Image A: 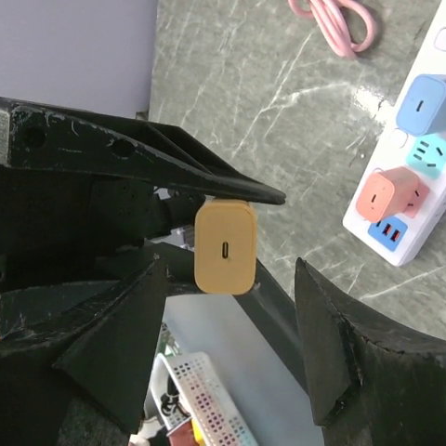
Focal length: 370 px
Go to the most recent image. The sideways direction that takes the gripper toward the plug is right.
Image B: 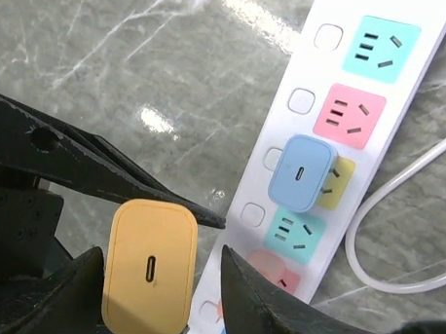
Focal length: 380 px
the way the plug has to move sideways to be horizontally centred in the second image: left.
